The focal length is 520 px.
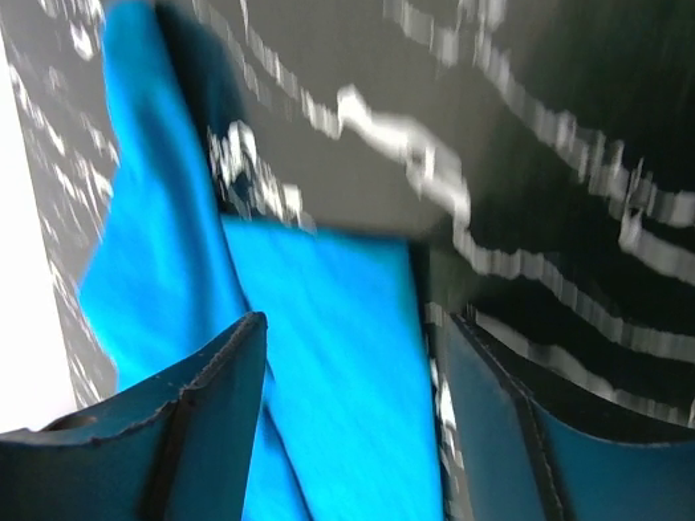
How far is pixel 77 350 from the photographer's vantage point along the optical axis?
1.915 feet

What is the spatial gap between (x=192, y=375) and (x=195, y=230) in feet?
0.43

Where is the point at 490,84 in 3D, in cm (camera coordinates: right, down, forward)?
(3.2, -4.0, 11.6)

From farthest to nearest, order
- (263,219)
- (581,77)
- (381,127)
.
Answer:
(263,219) → (381,127) → (581,77)

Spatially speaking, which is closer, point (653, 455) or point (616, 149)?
point (653, 455)

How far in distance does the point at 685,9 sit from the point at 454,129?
0.05m

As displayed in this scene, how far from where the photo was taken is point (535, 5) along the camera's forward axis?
10.3cm

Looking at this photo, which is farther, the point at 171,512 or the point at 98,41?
the point at 98,41

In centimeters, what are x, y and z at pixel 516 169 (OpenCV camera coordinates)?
(3.9, -2.1, 11.9)

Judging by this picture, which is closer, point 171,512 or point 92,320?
point 171,512

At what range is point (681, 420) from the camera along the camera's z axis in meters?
0.11

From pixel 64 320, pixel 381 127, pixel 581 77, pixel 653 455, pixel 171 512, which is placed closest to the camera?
pixel 653 455

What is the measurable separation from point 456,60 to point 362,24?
31 millimetres

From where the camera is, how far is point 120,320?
236 millimetres

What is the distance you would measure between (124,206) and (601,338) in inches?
7.52

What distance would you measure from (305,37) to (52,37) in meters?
0.23

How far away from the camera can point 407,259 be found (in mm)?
153

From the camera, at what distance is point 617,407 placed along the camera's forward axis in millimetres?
81

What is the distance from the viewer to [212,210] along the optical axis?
0.22 meters

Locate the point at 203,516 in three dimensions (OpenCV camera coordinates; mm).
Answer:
(-25, 45, 91)

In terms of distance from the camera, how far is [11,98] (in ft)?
1.33

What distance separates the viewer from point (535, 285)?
4.97 inches

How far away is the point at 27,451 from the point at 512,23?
110mm
